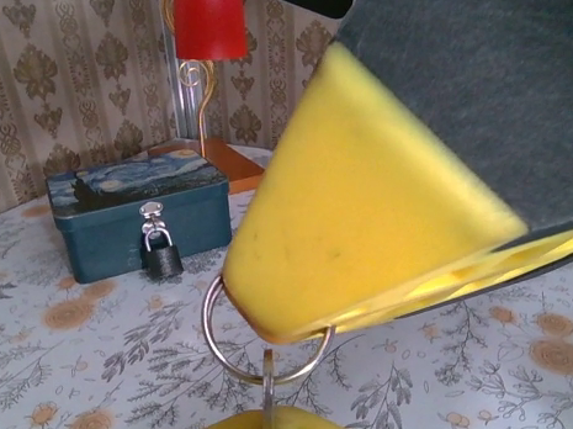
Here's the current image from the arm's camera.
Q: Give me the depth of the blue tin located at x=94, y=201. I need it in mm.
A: About 460 mm.
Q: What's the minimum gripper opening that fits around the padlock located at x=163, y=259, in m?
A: Maybe 0.031 m.
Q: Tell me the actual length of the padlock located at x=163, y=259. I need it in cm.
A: Around 5.1 cm, longest side.
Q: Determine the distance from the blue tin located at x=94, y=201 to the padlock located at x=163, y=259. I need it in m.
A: I get 0.086 m.
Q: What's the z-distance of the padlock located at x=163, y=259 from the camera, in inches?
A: Around 18.3 in.
